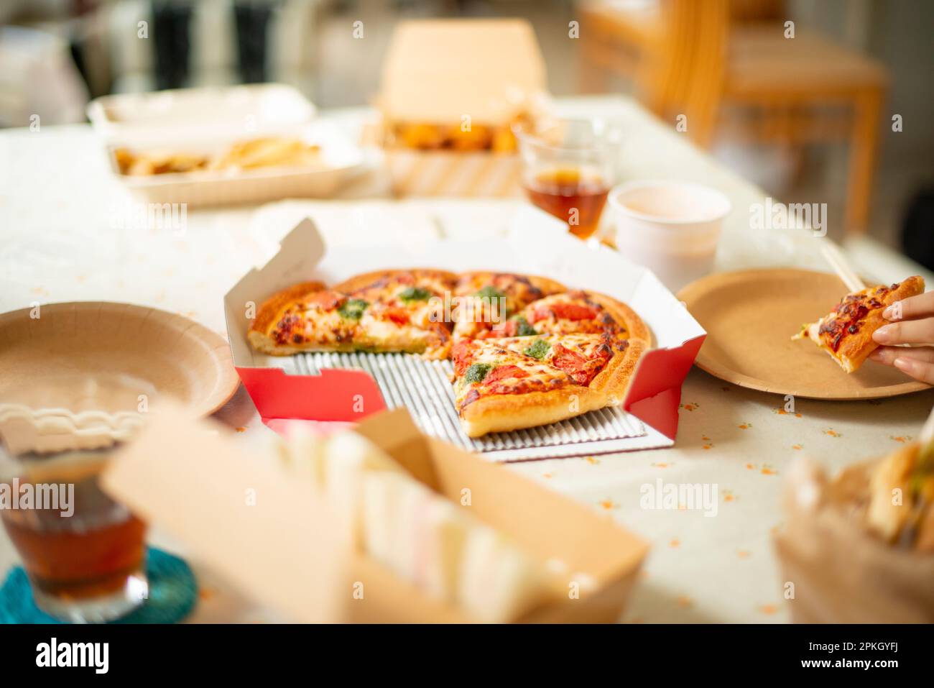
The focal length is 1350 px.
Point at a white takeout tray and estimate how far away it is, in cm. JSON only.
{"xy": [251, 180], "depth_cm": 103.6}
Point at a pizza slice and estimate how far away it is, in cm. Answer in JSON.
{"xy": [358, 316], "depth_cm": 83.1}
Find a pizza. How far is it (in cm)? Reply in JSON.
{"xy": [481, 338], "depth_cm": 82.4}
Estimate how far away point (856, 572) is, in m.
0.567
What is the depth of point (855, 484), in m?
0.595
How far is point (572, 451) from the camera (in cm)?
72.5
